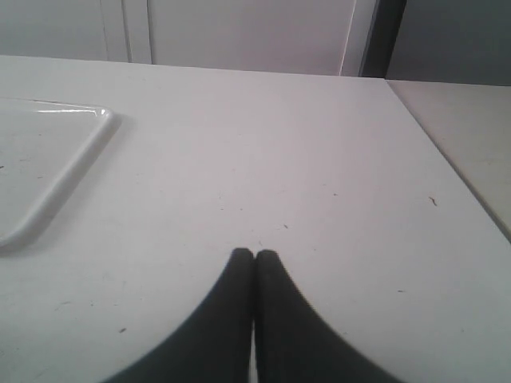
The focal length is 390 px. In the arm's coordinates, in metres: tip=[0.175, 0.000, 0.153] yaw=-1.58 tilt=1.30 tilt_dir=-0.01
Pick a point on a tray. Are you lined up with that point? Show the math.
Tray: at (56, 171)
Spot straight below the gripper: below the picture
Offset right in the picture ≈ -0.205 m
Offset up in the picture ≈ 0.269 m
Picture right, in the arm's axes = (cos(yaw), sin(yaw)) = (cos(-1.58), sin(-1.58)) = (-0.009, -1.000)
Picture up, in the arm's axes = (-sin(yaw), cos(yaw)) = (1.000, -0.009)
Move = offset right * picture right + offset up * picture up = -0.205 * (-0.009, -1.000) + 0.269 * (1.000, -0.009) = (0.271, 0.203) m
Target = tip + move = (0.175, 0.000) + (0.271, 0.203) = (0.446, 0.203) m
Distance to move = sqrt(0.271^2 + 0.203^2) = 0.339 m
Lined up (within 0.02 m)? 0.339 >= 0.02, so no
